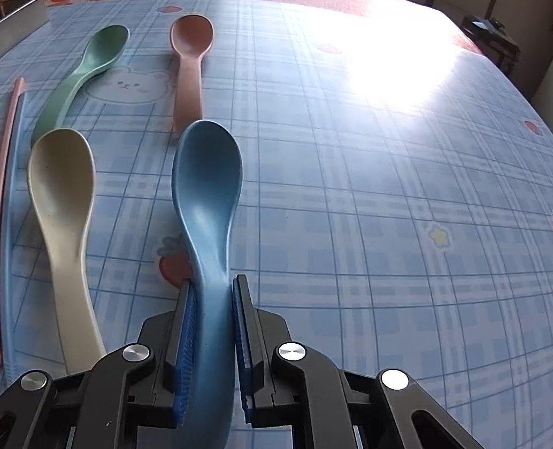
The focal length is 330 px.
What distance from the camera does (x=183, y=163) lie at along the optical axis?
0.444 feet

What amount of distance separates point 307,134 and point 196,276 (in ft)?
0.403

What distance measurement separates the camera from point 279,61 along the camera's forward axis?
24.9cm

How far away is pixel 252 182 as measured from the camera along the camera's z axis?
0.551 ft

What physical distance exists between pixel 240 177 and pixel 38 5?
0.339m

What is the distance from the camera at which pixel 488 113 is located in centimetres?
27.9

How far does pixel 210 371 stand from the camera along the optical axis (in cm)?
9.3

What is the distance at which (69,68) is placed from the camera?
0.210m

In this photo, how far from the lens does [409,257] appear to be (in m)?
0.158

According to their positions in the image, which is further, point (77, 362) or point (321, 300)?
point (321, 300)

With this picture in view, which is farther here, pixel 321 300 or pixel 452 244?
pixel 452 244

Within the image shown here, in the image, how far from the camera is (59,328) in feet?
0.297

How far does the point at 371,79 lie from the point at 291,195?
16.2 centimetres

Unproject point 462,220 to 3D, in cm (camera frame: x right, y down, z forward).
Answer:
(11.6, -0.1, 18.1)

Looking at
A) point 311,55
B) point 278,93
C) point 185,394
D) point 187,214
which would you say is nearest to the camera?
point 185,394

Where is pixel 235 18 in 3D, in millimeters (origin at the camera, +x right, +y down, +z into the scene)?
(-34, -215, 297)
